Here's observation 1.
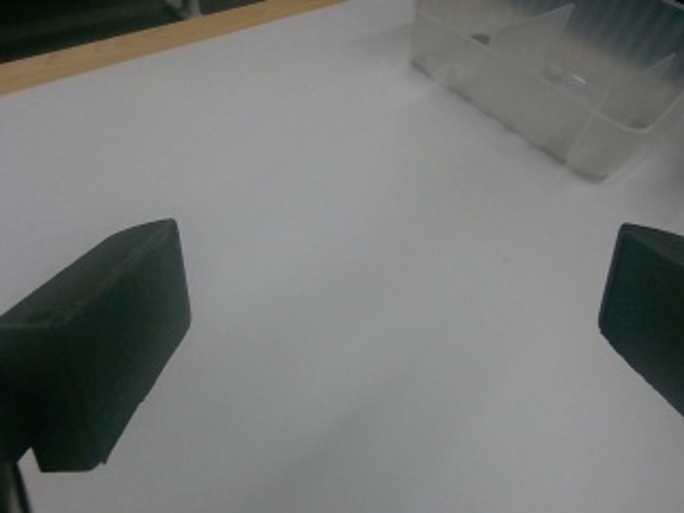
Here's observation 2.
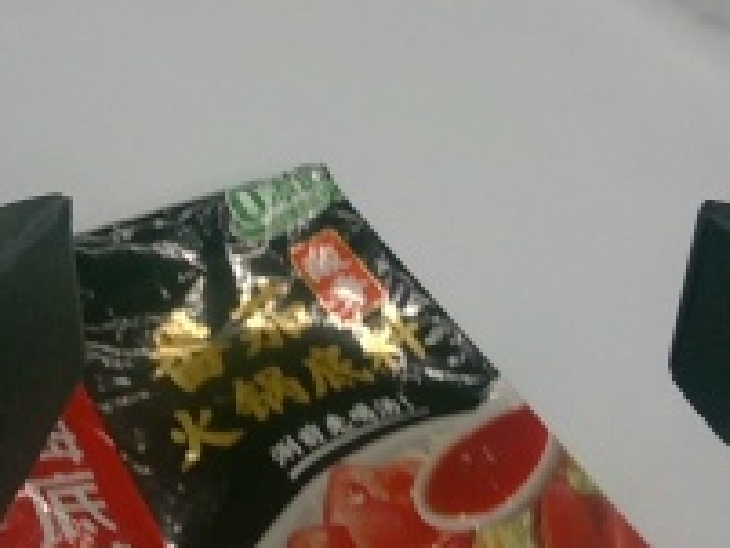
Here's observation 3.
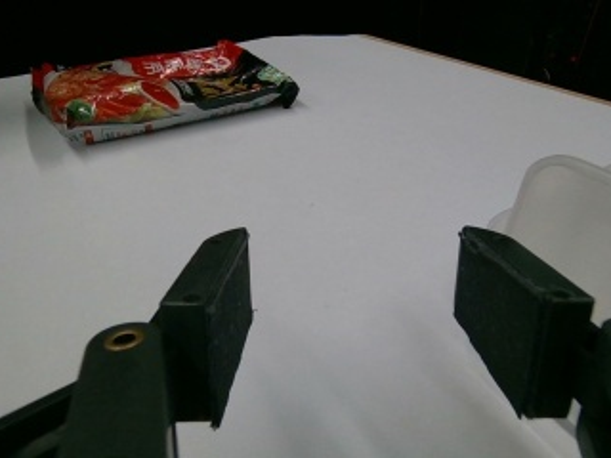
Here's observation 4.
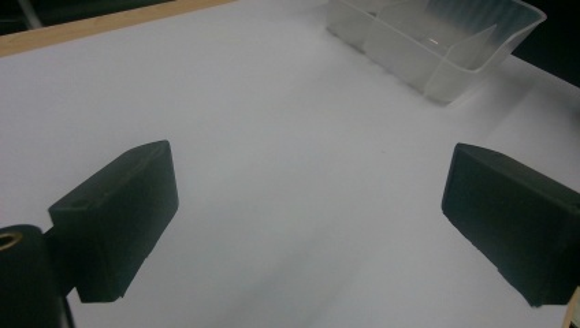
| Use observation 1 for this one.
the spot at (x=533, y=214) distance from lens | 32.3 centimetres. |
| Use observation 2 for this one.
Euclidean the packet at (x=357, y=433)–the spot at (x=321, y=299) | 4.8 centimetres. |
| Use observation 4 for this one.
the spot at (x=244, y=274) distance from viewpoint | 20.3 centimetres. |
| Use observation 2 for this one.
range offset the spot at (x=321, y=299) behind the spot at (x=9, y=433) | 15.0 centimetres. |
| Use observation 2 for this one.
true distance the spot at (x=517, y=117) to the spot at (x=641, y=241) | 7.9 centimetres. |
